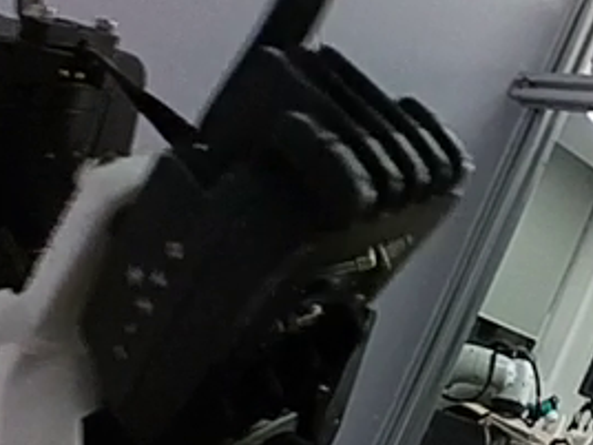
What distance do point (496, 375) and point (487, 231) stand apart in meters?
1.368

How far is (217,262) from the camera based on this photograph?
7.8 centimetres

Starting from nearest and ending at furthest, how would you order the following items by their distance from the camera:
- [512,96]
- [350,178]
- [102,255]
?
[350,178]
[102,255]
[512,96]

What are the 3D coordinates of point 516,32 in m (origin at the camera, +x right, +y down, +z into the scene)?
(0.226, -0.203, 0.754)

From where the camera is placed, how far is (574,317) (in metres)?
5.794

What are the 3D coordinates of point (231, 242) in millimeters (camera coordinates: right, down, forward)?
(-7, 2, 76)

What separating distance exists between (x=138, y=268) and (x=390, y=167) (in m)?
0.032

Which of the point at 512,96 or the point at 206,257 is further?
the point at 512,96

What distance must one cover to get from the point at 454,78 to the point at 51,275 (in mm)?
683

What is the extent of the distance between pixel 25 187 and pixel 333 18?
1.794ft

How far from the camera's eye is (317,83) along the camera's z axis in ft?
0.277

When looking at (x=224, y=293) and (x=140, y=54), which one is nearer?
(x=224, y=293)

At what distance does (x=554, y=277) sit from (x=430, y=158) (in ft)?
20.207

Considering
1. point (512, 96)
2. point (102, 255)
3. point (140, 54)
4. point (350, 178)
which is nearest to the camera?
point (350, 178)

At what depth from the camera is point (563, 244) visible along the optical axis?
5.831 m

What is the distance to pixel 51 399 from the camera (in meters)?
0.112

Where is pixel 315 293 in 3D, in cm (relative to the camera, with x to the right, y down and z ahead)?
(0.2, 0.8, 8.5)

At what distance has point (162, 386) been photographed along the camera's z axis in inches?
3.52

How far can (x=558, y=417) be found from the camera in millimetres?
3080

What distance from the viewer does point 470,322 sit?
0.763 meters

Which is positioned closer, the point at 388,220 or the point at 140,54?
the point at 388,220

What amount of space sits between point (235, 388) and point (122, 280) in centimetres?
1.9

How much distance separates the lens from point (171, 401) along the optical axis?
89 millimetres
